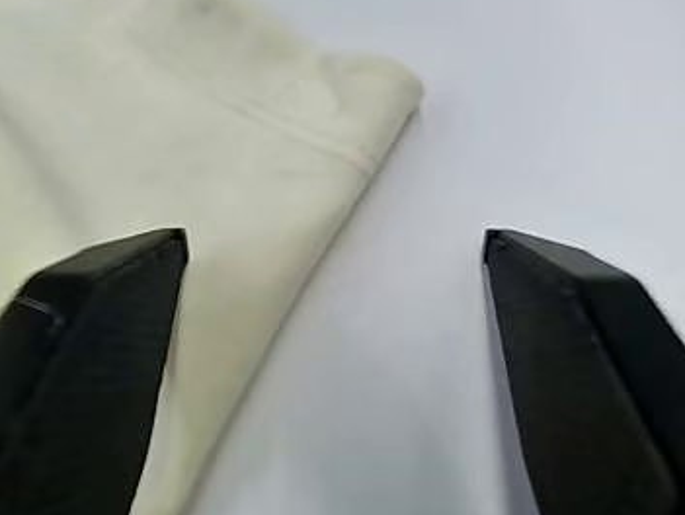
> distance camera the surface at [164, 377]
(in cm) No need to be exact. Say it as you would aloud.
Ten centimetres
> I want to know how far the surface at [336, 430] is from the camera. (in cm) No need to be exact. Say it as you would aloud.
Ten centimetres
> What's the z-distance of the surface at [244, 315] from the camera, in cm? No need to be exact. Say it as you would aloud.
Ten centimetres
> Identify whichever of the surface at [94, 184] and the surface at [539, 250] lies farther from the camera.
The surface at [94, 184]
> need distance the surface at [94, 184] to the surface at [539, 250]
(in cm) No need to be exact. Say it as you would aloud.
Nine centimetres
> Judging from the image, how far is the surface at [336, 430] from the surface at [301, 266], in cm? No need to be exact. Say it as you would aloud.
Three centimetres
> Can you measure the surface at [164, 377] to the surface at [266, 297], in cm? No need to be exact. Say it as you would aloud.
Two centimetres
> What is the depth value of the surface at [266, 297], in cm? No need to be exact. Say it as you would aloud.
Ten centimetres
